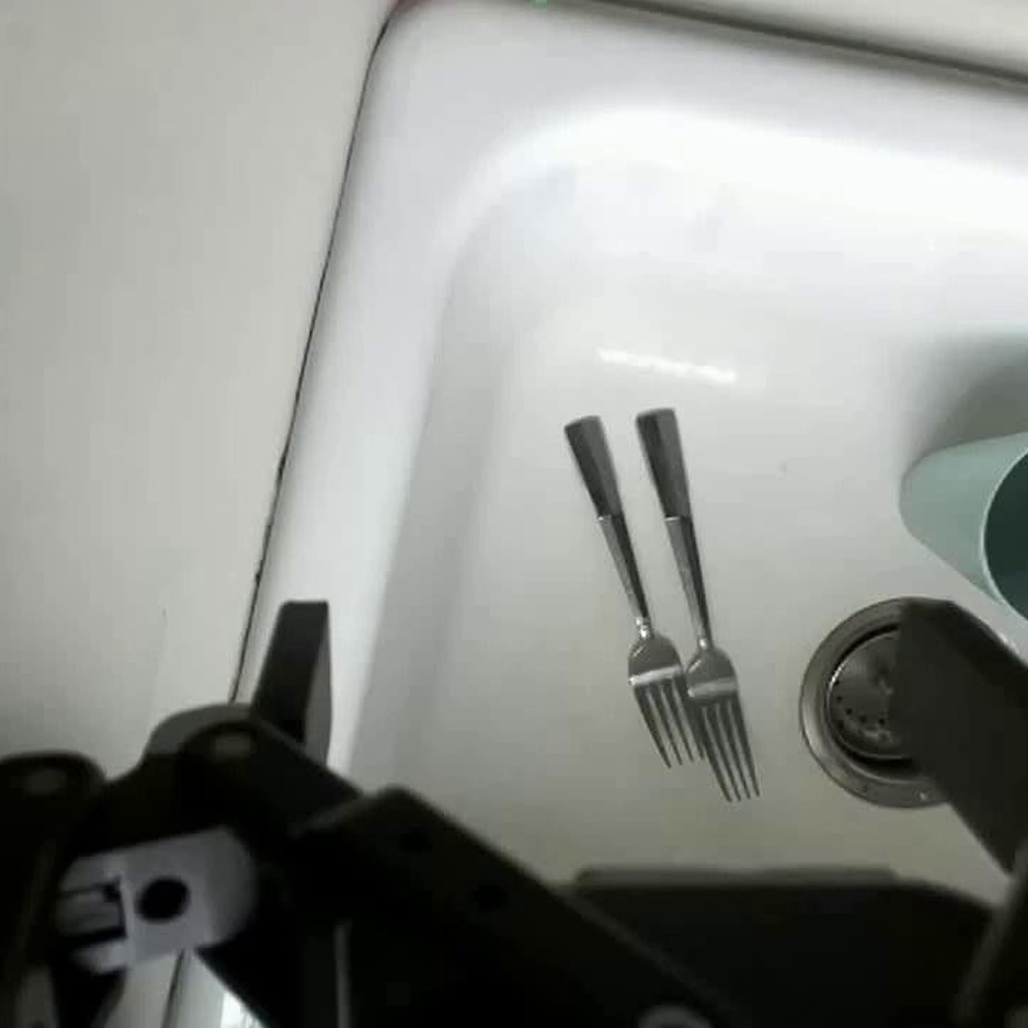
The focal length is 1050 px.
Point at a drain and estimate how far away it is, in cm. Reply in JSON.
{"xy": [850, 733], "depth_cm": 56.9}
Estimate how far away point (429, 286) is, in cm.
36.2
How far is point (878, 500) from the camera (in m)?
0.554
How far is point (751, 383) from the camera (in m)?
0.553
